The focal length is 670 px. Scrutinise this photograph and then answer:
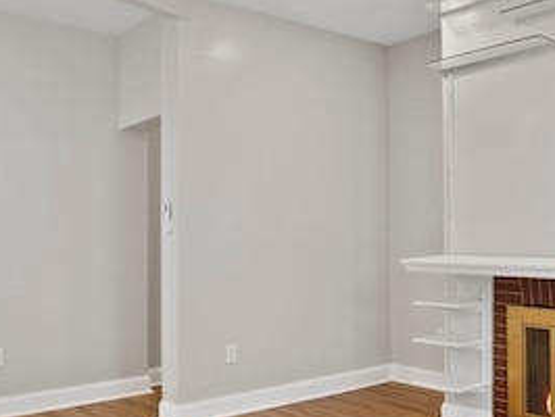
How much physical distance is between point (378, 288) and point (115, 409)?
7.19 feet

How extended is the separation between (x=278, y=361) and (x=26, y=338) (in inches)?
69.8

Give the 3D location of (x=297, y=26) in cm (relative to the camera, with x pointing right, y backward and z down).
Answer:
(17, -511, -135)

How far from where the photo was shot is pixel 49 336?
5074 millimetres

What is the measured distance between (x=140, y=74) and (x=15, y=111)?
89 centimetres

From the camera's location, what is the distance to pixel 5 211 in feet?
16.4

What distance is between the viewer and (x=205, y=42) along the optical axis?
15.2ft

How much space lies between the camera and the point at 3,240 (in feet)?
16.3

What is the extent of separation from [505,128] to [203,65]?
2028mm

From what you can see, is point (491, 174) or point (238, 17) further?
point (238, 17)

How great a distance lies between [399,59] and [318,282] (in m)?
1.96

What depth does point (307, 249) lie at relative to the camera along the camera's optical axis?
16.6 ft

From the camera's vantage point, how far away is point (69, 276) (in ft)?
17.1

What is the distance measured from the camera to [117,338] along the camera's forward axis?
211 inches

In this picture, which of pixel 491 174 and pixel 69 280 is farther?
pixel 69 280

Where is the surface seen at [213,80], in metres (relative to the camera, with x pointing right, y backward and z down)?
(-0.40, -4.66, -0.85)

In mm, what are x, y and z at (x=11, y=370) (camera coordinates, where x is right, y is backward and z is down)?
(-1807, -4902, 1134)

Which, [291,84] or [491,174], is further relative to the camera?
[291,84]

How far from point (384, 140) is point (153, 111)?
185 centimetres

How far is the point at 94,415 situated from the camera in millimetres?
4752

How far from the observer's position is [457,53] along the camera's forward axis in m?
4.09
